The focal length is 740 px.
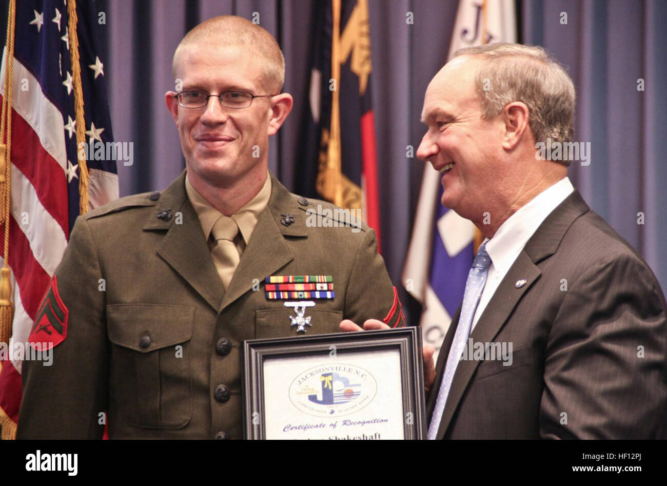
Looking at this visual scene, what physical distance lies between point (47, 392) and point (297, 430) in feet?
2.14

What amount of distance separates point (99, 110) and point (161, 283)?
1.39 m

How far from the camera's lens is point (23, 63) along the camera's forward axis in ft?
9.62

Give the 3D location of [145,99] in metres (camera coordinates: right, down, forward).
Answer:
(-0.88, -0.67, 3.47)

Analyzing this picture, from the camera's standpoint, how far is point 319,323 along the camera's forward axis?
2.01m

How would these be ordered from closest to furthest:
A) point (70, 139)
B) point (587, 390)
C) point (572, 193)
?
point (587, 390) → point (572, 193) → point (70, 139)

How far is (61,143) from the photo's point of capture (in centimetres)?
293

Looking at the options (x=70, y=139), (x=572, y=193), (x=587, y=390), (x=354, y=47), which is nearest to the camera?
(x=587, y=390)

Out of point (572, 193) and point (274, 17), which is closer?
point (572, 193)

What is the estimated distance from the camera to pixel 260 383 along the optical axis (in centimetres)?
180

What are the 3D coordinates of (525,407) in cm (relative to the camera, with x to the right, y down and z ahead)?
(43, 37, 166)

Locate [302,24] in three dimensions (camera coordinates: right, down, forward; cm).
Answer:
(-15, -104, 355)

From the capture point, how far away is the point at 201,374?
74.2 inches

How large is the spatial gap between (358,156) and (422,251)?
1.80 feet

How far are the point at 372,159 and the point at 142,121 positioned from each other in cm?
109

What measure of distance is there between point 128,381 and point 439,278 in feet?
6.49

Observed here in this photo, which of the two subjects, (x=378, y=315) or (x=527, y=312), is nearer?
(x=527, y=312)

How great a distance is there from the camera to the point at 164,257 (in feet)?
6.48

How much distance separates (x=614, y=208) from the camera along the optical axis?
3689 millimetres

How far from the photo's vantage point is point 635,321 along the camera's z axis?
5.02 ft

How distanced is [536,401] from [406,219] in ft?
6.43

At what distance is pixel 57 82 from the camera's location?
2.95 m

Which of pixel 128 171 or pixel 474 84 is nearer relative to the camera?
pixel 474 84
